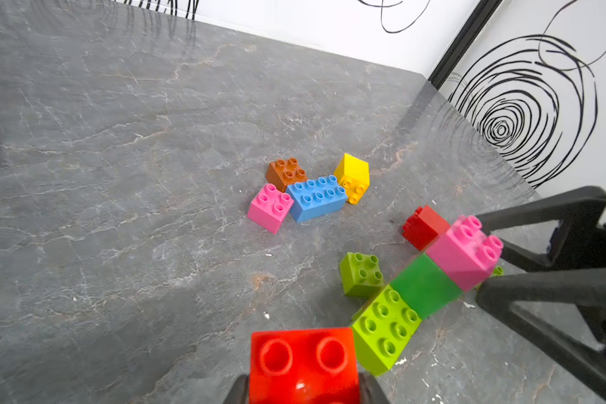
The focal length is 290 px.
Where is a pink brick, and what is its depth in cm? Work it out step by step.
Pixel: (464, 253)
Endpoints: (446, 273), (485, 234)
Size in the image = √((485 - 446)² + (273 - 234)²) = 55 px
Physical size ≈ 3.5 cm
Distance from the camera = focal length · physical size / size in the image = 290 · 3.5 / 55 = 18.5 cm
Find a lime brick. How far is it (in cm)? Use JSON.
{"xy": [385, 324], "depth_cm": 19.1}
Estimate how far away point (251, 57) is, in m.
0.460
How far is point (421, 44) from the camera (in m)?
0.698
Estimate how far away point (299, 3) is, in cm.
51.7
